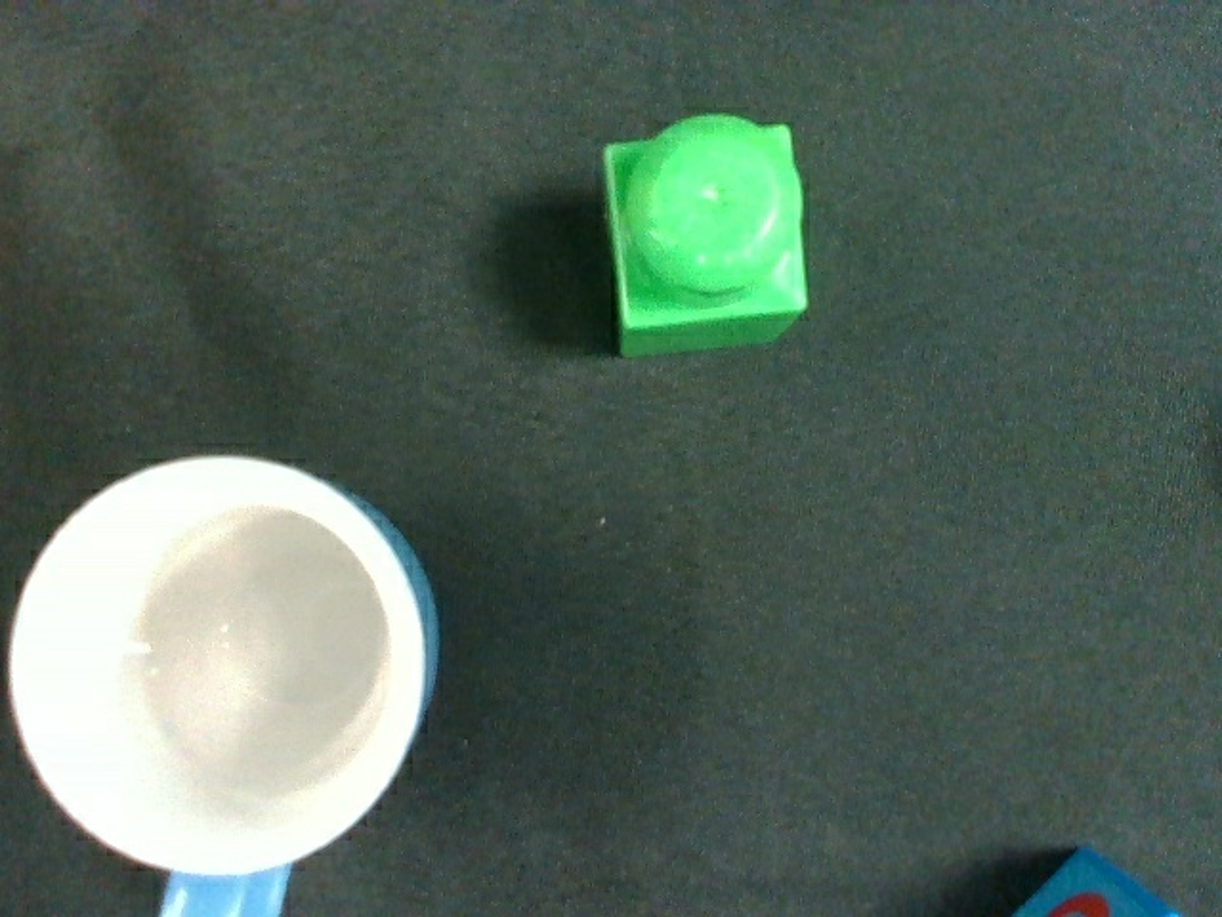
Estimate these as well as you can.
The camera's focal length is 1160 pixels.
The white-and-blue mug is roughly 0.06 m across.
